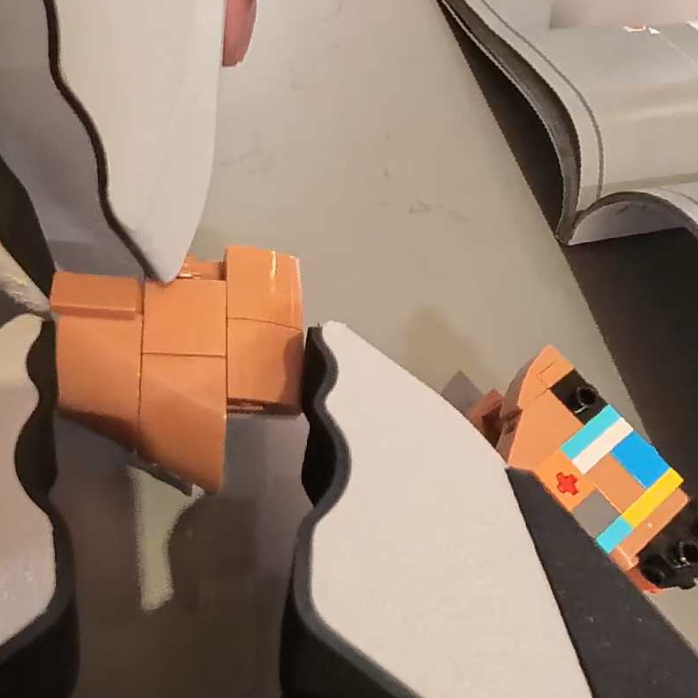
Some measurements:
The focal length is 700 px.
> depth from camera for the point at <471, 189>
9 in.
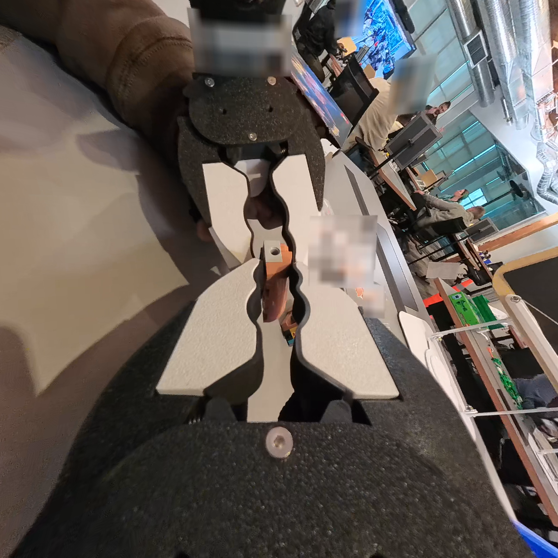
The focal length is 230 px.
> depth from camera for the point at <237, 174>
6 in.
